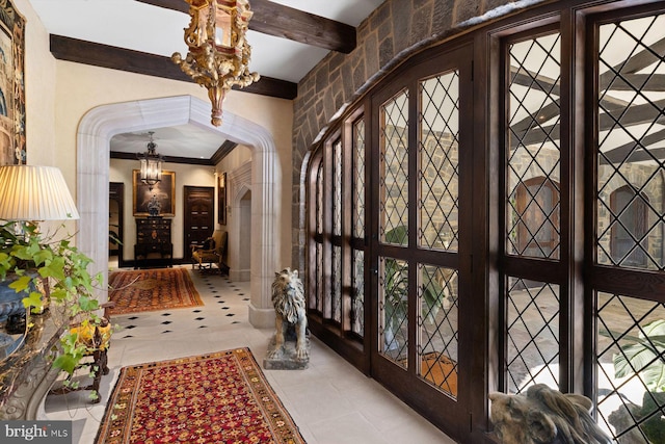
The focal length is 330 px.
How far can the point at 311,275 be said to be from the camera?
4070 mm

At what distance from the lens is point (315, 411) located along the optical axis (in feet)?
7.77

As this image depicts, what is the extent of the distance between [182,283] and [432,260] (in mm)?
6120

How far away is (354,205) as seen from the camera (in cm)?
321

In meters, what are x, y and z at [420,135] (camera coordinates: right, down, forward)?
(0.65, -0.64, 2.41)

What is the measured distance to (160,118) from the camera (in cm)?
372

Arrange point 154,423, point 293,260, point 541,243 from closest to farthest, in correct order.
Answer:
1. point 541,243
2. point 154,423
3. point 293,260

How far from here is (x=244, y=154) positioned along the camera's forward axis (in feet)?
22.2

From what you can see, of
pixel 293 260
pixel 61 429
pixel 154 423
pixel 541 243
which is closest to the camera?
pixel 61 429

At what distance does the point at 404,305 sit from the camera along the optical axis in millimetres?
2941

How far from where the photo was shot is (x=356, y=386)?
2734 mm

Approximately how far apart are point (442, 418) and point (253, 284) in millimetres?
2871

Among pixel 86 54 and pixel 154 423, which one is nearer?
pixel 154 423

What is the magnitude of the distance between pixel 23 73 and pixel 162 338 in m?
2.84

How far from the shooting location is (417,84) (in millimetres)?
2389

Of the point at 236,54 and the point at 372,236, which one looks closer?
the point at 236,54

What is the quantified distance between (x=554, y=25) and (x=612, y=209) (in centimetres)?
97

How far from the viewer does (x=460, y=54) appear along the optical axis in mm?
2041

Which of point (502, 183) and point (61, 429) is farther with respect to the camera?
point (502, 183)

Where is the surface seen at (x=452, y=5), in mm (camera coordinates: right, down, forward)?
(712, -1282, 1931)

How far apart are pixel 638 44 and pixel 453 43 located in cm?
95

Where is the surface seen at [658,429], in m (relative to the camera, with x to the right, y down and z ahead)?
(1.38, 0.88, 1.38)

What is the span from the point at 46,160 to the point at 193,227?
6906 mm
